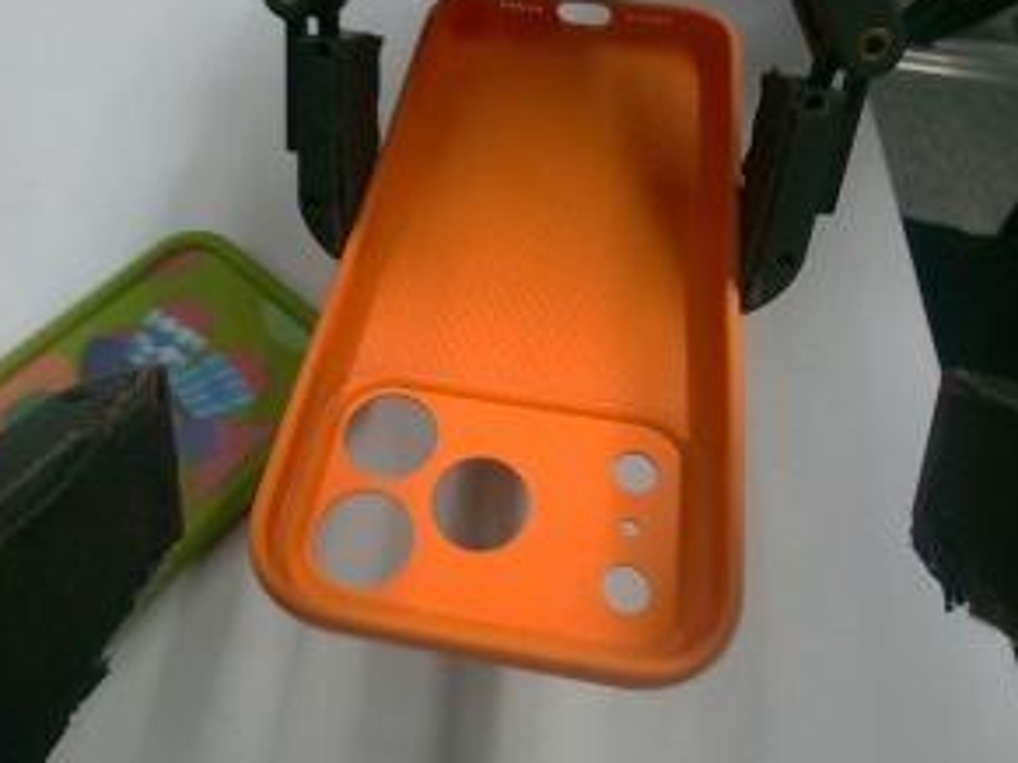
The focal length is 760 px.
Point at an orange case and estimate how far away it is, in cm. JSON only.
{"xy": [533, 313], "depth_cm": 14.9}
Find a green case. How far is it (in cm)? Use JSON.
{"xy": [194, 313], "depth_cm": 20.9}
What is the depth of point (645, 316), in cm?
14.8
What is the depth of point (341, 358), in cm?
14.0
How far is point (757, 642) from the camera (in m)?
0.186
